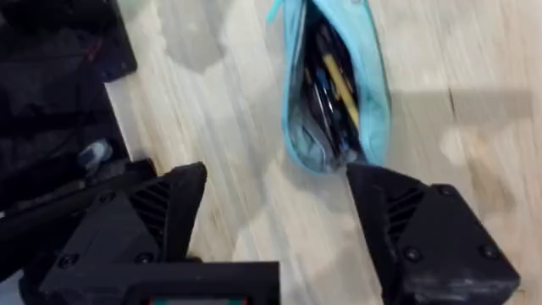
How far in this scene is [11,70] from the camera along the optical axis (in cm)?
172.0

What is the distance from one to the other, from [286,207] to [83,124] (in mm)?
1625

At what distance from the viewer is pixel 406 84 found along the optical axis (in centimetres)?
33.7

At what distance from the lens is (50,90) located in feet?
5.505

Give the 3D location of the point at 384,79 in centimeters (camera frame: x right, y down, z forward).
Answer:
(12.0, -7.6, 33.9)

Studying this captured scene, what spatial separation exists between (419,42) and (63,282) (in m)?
0.351

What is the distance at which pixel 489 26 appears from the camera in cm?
30.3

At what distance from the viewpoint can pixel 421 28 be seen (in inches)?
12.69

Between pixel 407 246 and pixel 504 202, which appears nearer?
pixel 407 246

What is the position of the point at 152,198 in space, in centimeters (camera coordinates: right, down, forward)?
(-6.0, 2.5, 15.2)

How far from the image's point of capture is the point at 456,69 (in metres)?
0.319

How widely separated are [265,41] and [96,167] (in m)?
1.551

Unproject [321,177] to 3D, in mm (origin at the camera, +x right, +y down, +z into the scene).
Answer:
(59, 37, 390)

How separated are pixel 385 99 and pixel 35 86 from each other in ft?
6.653

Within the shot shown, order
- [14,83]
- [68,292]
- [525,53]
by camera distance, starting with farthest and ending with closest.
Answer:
1. [14,83]
2. [525,53]
3. [68,292]

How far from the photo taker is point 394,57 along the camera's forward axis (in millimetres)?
336

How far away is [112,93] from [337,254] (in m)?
0.403

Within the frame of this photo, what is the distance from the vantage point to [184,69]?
0.424 meters

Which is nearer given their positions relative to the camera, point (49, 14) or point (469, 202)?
point (469, 202)

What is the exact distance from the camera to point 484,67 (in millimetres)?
311

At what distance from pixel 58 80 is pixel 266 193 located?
1.736 m

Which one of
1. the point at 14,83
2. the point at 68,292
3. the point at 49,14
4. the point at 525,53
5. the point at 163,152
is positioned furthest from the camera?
the point at 14,83

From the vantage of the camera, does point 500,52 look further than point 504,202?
No
